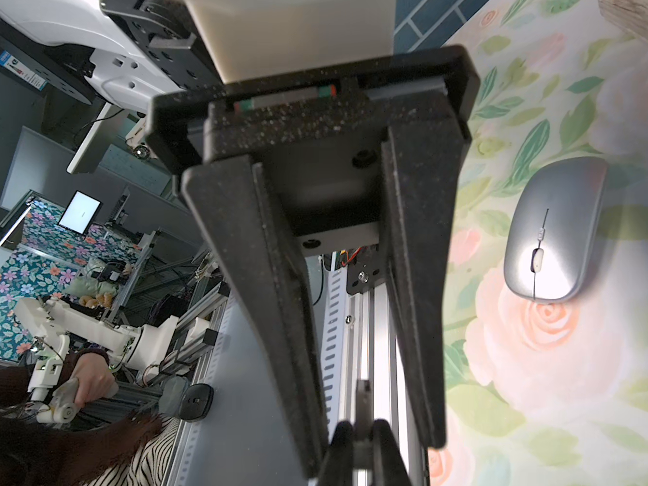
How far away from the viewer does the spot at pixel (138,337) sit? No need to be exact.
105 centimeters
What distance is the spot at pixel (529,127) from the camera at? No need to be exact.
31 centimeters
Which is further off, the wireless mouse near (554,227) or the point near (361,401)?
The wireless mouse
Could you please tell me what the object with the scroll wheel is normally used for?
Moving a computer's pointer and clicking
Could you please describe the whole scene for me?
A black two-fingered gripper fills the middle of the view, with a grey computer mouse on a pale floral surface to its right. On the left is a workspace with white robot arms, metal rails, a lit screen and dark floral surfaces. A person's hand can be seen near one of the arms at the lower left.
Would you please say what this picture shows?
It shows a close view of a black robot gripper beside a floral surface with a computer mouse on it, with robot equipment in the background.
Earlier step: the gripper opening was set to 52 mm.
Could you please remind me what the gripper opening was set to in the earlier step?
52 mm
